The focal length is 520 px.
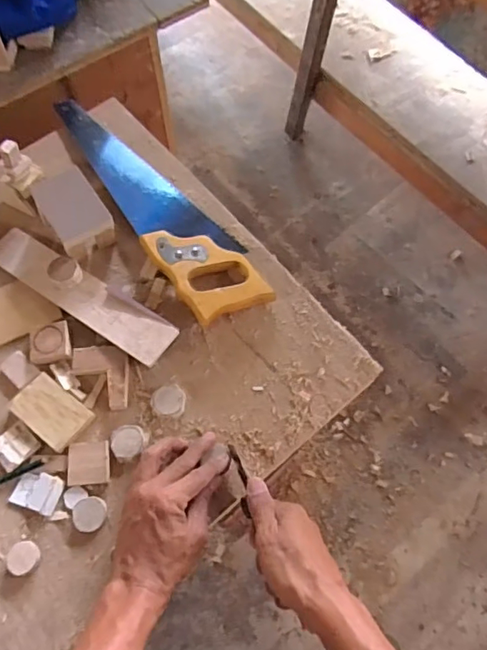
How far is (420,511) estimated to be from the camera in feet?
4.11

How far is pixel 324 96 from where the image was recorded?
1.45 meters

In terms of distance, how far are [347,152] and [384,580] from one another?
1.21m

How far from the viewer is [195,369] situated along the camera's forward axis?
22.96 inches

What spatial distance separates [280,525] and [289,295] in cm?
26.4

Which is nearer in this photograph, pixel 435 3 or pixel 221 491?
pixel 221 491

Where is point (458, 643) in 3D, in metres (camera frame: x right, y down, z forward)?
(0.467, 0.692, 1.129)

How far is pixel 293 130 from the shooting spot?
5.221 ft

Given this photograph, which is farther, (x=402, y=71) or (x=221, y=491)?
(x=402, y=71)

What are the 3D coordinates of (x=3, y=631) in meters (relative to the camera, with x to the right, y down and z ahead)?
(-0.220, 0.281, 0.476)

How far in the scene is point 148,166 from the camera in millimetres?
683

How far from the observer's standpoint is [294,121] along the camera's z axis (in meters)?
1.57

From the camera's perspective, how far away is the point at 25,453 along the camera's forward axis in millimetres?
532

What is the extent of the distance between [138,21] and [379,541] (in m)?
1.16

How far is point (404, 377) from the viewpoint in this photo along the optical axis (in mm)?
1376

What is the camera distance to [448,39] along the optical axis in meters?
1.05

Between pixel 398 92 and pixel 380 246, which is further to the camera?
pixel 398 92

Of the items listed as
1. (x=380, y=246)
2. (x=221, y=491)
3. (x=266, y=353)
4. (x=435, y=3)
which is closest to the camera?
(x=221, y=491)

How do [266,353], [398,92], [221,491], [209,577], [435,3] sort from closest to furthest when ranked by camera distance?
[221,491], [266,353], [435,3], [209,577], [398,92]

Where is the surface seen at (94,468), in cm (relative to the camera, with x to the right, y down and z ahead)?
(-15.2, 14.6, 53.0)

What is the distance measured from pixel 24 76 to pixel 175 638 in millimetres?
1140

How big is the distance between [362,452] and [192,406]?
2.781ft

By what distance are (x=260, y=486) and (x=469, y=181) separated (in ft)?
4.81
